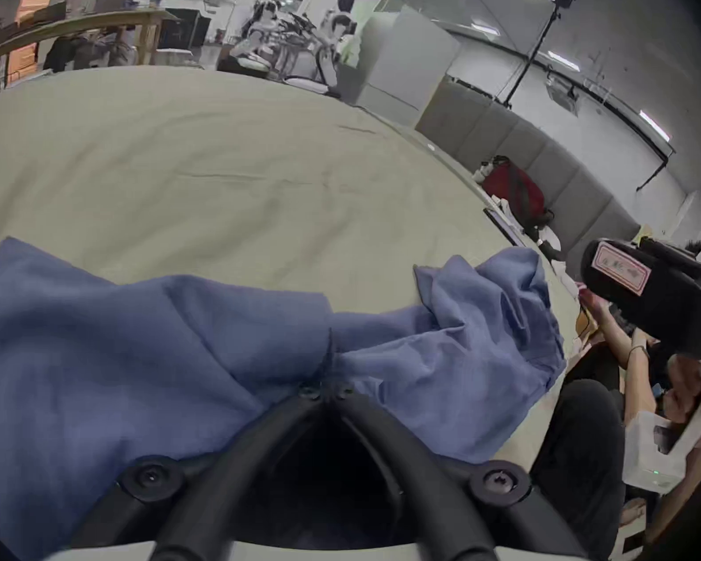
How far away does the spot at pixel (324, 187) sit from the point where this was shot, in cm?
25.8 cm
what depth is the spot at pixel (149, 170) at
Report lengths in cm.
15.5 cm
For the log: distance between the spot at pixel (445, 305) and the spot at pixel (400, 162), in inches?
16.8 in
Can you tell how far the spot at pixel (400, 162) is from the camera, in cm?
49.2 cm
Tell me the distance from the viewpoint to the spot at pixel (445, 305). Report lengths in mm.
161 mm
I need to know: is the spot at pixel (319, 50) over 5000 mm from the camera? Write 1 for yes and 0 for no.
0
